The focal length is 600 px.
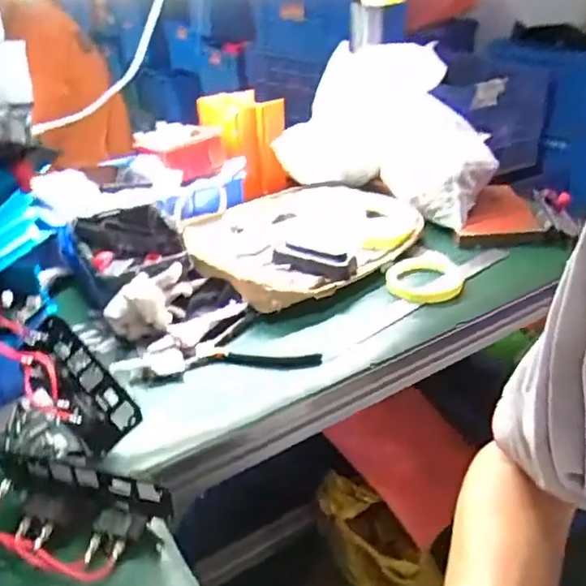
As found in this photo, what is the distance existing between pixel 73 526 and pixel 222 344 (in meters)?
0.249

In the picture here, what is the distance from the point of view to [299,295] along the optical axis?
0.693m

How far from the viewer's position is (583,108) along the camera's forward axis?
1.752m

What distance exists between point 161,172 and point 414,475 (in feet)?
2.405

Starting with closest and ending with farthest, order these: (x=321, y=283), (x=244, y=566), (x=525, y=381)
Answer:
(x=525, y=381)
(x=321, y=283)
(x=244, y=566)

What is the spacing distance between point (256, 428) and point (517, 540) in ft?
0.900

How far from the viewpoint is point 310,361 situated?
0.628m

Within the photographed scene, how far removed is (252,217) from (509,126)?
45.39 inches

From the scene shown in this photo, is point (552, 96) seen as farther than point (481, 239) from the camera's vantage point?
Yes

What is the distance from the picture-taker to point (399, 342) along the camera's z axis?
0.647 meters

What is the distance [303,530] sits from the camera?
45.39 inches

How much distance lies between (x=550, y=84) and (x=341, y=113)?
1040 millimetres

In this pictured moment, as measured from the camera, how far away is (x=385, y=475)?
3.771ft

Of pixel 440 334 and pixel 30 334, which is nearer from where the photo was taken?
pixel 30 334

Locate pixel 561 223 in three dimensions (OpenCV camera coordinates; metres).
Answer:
(0.351, -0.091, 0.782)

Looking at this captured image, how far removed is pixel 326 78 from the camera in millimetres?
955

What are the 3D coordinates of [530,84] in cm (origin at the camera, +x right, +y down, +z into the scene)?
(67.2, -59.1, 168.9)

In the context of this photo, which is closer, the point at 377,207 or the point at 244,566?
the point at 377,207

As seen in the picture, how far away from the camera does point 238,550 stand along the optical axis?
1123 mm

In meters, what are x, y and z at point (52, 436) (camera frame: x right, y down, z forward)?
(-0.222, 0.132, 0.551)

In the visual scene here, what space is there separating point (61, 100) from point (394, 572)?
133.7 cm

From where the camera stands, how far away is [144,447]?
0.587 metres

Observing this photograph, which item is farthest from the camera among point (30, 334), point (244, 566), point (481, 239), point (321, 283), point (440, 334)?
point (244, 566)
